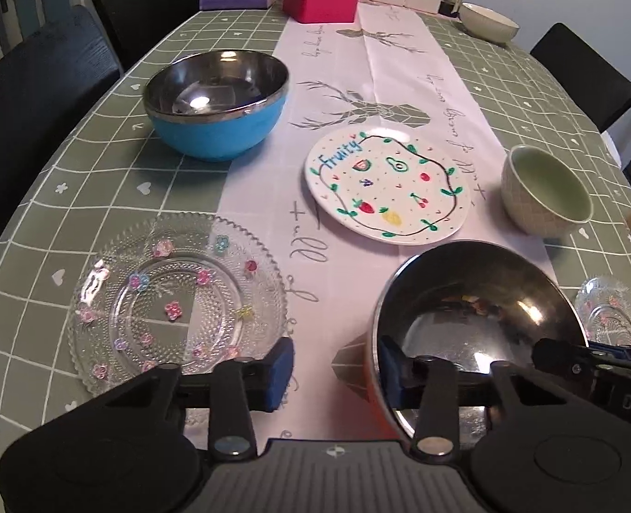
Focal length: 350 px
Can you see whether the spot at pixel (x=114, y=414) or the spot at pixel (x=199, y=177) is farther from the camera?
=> spot at pixel (x=199, y=177)
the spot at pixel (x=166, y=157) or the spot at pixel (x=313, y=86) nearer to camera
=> spot at pixel (x=166, y=157)
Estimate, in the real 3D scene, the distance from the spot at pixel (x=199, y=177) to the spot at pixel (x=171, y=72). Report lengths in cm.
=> 10.5
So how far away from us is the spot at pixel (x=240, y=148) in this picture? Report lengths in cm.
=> 26.9
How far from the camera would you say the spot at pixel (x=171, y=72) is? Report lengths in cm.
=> 26.3
